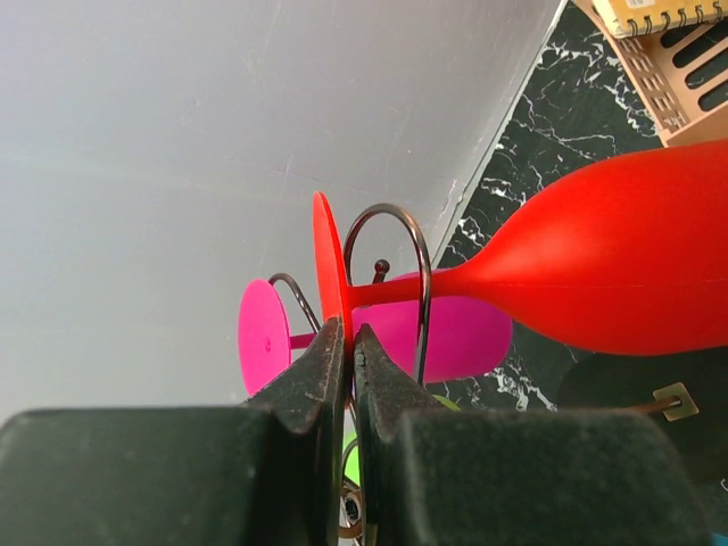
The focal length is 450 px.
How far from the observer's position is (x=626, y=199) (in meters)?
0.144

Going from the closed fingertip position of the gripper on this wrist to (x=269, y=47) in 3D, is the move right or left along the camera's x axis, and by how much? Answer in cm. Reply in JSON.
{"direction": "left", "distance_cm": 7.9}

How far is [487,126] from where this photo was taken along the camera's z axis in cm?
54.8

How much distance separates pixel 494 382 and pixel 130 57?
501 mm

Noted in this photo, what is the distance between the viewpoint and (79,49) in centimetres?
35.8

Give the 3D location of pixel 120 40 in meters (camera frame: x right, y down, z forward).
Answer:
(-0.196, -0.195, 0.366)

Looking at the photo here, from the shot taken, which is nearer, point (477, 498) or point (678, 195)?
point (477, 498)

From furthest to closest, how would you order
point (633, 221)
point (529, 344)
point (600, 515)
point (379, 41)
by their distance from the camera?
point (529, 344)
point (379, 41)
point (633, 221)
point (600, 515)

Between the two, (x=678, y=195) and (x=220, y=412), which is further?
(x=678, y=195)

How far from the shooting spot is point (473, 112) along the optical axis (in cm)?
53.8

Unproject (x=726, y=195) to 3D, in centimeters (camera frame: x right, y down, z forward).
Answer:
(12.0, -2.6, 14.3)

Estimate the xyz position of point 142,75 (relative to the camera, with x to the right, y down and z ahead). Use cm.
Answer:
(-18.6, -17.5, 38.6)

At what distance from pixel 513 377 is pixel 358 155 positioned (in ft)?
1.021

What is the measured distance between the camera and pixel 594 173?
15.8cm

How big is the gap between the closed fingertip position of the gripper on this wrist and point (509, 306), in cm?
5.7

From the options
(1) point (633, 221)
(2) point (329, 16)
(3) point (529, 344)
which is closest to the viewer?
(1) point (633, 221)

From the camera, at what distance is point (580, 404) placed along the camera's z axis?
42.7 centimetres

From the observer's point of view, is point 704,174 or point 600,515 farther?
point 704,174

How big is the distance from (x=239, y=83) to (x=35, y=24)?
0.522 ft

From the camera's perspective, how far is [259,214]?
1.666 ft

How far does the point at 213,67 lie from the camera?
1.330ft

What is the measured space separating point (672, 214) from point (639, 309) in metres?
0.032

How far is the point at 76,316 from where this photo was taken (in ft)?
1.583

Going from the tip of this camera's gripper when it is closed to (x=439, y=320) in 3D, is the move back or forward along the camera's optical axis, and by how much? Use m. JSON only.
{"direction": "forward", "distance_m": 0.129}

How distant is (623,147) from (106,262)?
0.529 metres

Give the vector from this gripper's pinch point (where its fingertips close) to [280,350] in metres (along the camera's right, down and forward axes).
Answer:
(-0.038, 0.021, 0.087)

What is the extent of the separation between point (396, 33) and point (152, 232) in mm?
326
